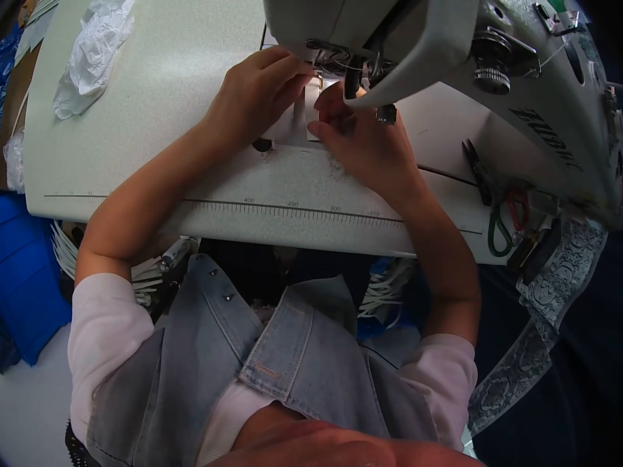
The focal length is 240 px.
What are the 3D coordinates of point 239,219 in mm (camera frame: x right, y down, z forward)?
(-84, -17, 273)

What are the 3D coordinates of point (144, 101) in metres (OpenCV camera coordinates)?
(-0.200, -0.163, 0.205)

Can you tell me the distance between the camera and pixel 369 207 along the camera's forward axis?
28.0cm

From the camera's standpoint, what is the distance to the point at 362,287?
0.494m

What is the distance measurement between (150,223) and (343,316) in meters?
0.381

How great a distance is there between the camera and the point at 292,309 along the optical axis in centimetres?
27.2

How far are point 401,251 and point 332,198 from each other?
0.122 metres

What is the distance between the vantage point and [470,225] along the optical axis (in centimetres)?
30.1

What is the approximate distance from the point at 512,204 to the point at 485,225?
0.069m

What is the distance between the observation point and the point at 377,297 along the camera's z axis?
0.877m

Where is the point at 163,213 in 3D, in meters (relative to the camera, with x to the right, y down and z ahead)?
(-0.156, -0.021, 0.217)

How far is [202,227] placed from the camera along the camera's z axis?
272mm

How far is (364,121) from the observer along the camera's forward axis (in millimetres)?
181

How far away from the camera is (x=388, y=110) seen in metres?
0.128

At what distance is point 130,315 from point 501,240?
52.6 cm

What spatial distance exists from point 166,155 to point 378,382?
326 millimetres

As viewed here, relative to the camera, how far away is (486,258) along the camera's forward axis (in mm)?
322
